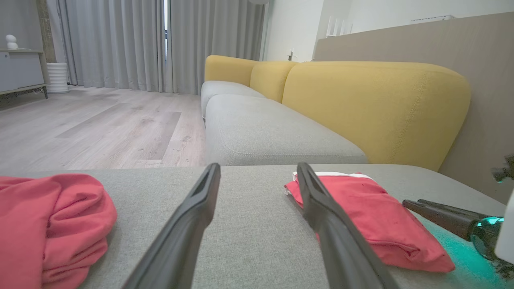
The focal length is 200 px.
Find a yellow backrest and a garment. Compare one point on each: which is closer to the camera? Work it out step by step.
Yellow backrest: pixel (393, 104), depth ≈ 69.1 cm
Garment: pixel (406, 246), depth ≈ 19.9 cm
Comparison: 19.9 < 69.1
Answer: garment
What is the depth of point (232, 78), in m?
2.602
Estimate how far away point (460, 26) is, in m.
0.728
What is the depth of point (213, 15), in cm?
299.0
